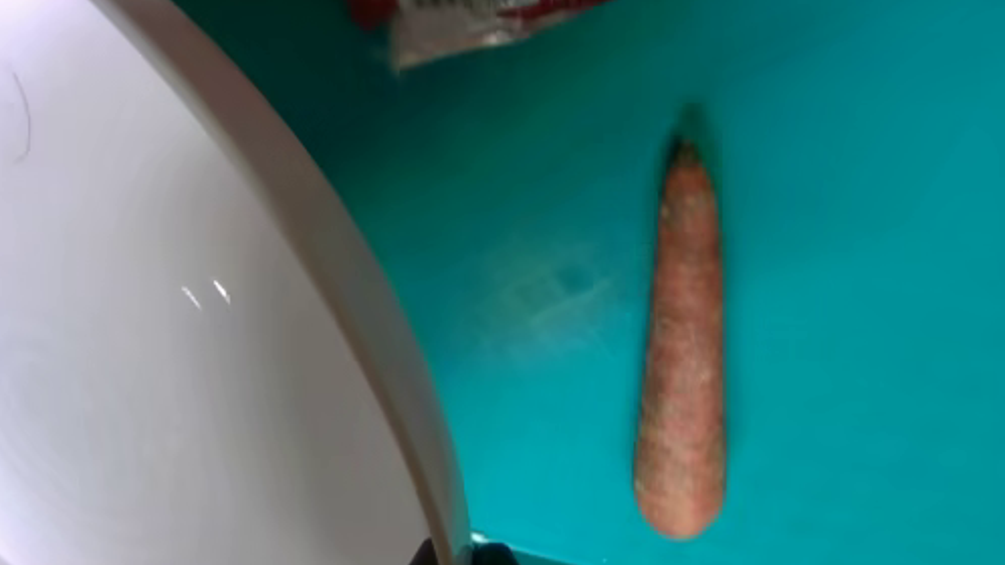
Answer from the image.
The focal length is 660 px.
Can I get the width of the orange carrot-like stick?
=> 0.02 m.
Depth to the orange carrot-like stick, please.
=> 0.18 m.
